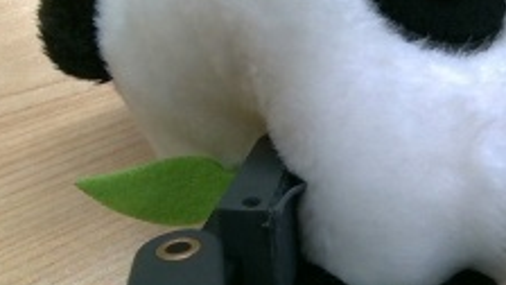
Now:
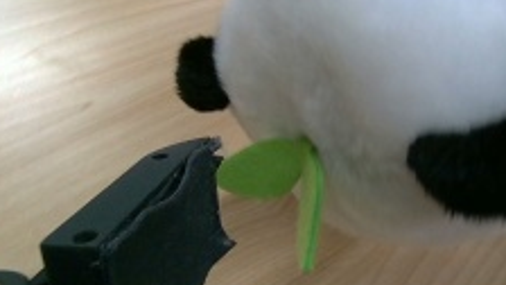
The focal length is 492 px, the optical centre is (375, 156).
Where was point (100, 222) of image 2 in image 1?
on the gripper
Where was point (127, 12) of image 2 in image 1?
out of view
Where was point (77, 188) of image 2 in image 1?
hidden
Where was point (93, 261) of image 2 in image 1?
on the gripper
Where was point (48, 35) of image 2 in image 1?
out of view
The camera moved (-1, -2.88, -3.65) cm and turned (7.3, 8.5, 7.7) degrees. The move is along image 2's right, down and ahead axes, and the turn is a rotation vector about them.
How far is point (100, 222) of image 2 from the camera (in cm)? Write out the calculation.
In image 1: it moves with the camera, so can't triangulate
Depth ~ 7.0 cm
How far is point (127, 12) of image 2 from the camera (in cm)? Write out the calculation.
In image 1: out of view, so can't triangulate
Depth ~ 29.0 cm
